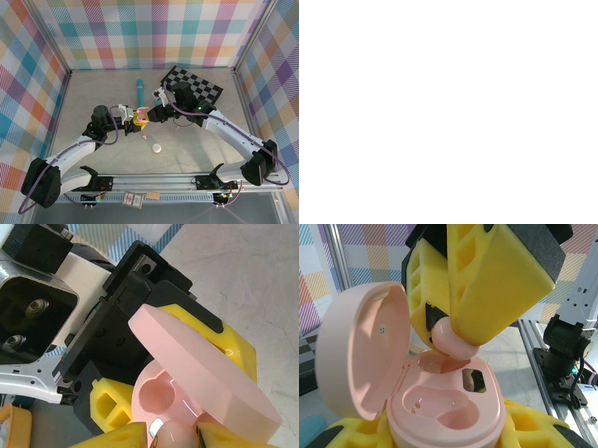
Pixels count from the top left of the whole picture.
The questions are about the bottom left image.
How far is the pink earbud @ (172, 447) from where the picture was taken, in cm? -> Approximately 8.1 centimetres.
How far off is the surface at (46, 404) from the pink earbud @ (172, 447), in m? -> Approximately 0.750 metres.
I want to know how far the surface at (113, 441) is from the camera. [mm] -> Approximately 77 millimetres.
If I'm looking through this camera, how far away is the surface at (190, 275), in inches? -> Approximately 20.9 inches.
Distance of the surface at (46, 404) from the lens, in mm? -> Approximately 758 millimetres.
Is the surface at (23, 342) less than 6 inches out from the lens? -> Yep.
